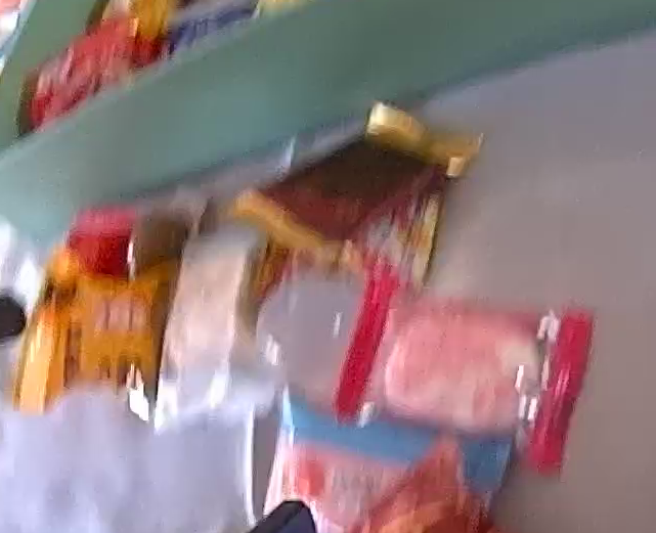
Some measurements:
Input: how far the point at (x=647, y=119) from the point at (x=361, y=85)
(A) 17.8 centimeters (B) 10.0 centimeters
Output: B
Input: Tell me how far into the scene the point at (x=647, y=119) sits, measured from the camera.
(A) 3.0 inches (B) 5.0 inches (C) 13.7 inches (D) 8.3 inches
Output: D
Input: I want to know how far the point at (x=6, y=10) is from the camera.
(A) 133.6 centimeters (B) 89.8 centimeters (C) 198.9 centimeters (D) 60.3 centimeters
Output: D
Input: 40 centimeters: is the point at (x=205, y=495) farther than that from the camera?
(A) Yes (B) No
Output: B
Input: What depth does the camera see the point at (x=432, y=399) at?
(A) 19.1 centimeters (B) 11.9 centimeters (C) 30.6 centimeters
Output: A
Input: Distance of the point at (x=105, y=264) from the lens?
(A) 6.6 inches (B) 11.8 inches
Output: B
